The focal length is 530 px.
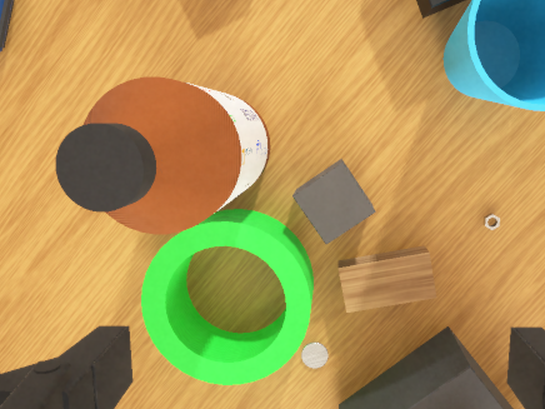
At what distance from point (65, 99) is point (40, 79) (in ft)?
0.07

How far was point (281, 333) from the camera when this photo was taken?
0.33 m

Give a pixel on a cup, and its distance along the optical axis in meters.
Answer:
[543, 29], 0.296 meters

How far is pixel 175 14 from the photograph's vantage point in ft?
1.18

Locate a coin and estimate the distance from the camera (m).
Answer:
(314, 355), 0.381 m

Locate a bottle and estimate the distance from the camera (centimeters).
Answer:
[176, 154], 20.9 centimeters

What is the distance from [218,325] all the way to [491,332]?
0.20 meters

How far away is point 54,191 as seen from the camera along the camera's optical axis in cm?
38.7

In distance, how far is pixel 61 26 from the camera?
0.37 m

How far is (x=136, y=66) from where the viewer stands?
0.37 meters

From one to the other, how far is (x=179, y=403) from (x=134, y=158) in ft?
0.90

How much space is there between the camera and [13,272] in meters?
0.40

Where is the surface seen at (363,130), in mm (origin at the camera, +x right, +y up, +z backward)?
(62, 50, -355)

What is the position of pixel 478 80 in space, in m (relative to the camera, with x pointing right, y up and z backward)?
(0.099, 0.060, -0.249)

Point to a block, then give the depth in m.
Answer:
(386, 279), 0.349 m

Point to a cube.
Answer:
(334, 201)

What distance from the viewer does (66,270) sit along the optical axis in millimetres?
395

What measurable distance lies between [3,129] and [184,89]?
0.701 ft

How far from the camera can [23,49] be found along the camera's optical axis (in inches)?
14.74

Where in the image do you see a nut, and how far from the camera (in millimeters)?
(496,222), 350 millimeters
